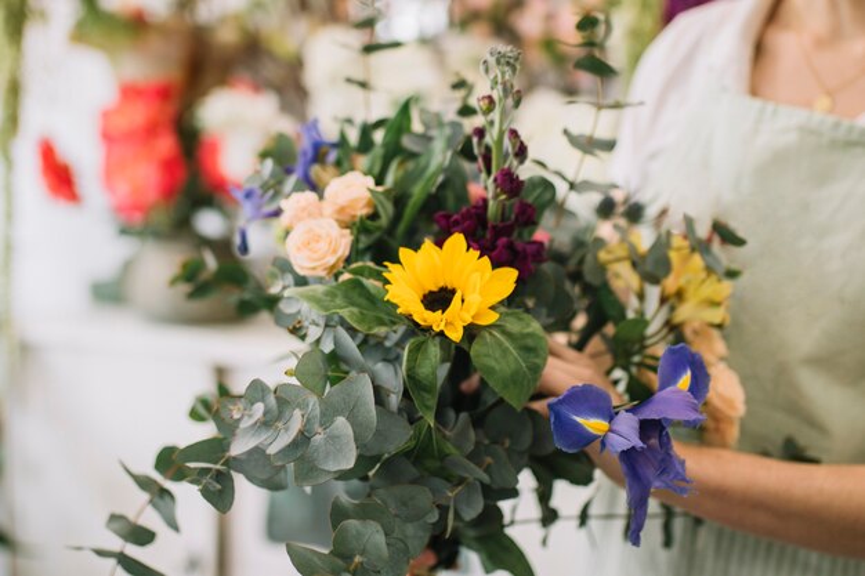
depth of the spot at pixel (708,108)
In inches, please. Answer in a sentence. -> The spot at pixel (708,108) sits 51.7 inches from the camera.
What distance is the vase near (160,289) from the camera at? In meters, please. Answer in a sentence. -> From the viewpoint of this photo, the vase near (160,289) is 2.138 meters away.
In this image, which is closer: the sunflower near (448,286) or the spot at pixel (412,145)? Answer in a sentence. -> Comparing the sunflower near (448,286) with the spot at pixel (412,145), the nearer to the camera is the sunflower near (448,286).
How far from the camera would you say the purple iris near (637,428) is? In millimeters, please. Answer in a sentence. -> The camera is separated from the purple iris near (637,428) by 873 millimeters.
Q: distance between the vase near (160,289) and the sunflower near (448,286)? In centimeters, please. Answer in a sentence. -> Measured point to point, the vase near (160,289) and the sunflower near (448,286) are 131.7 centimeters apart.
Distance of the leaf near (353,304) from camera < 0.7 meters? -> No
